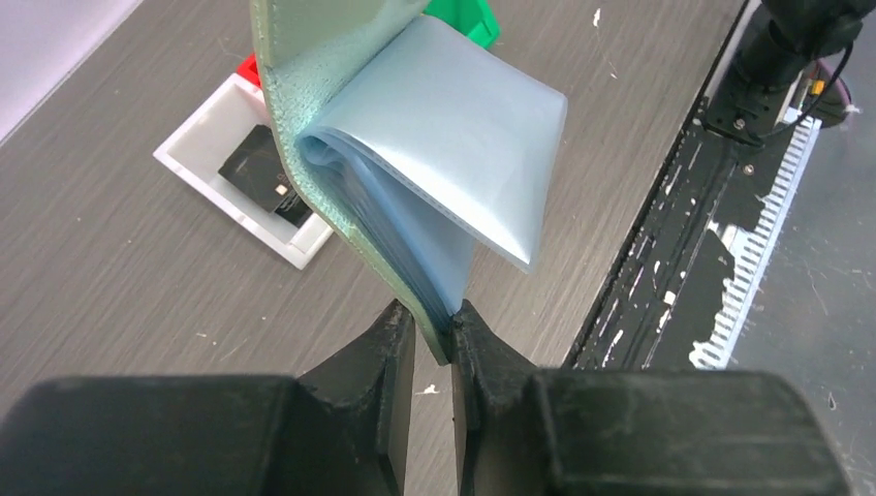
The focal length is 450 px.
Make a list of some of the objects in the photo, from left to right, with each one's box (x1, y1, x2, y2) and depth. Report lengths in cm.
- white plastic tray: [153, 73, 332, 270], 46.3 cm
- black box: [219, 125, 312, 227], 48.3 cm

